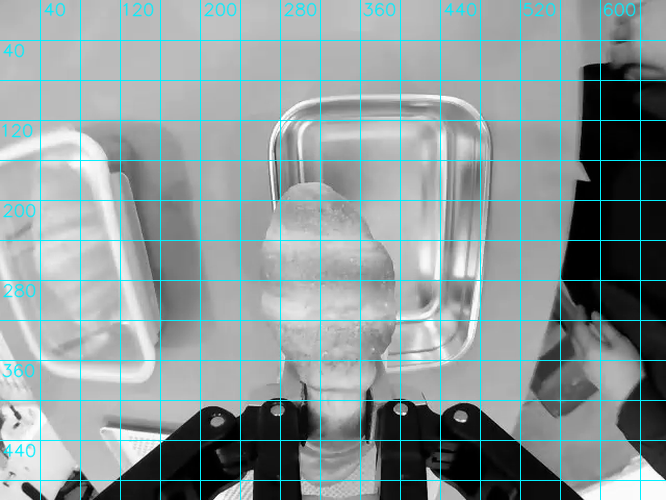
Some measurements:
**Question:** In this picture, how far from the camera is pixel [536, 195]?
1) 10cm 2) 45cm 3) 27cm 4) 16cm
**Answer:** 3)

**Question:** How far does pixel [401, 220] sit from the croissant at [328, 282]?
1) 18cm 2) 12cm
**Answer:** 1)

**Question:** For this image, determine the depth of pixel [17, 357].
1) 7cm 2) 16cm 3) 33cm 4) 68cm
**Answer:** 3)

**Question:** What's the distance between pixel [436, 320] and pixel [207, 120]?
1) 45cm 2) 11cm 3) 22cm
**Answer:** 3)

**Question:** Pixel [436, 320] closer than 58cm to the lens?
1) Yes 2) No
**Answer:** 1)

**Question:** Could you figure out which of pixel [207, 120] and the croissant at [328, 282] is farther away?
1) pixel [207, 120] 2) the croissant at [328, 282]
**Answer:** 1)

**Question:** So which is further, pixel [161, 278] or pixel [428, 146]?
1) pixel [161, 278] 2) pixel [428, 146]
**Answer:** 1)

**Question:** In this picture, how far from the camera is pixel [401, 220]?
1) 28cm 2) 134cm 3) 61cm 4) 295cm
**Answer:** 1)

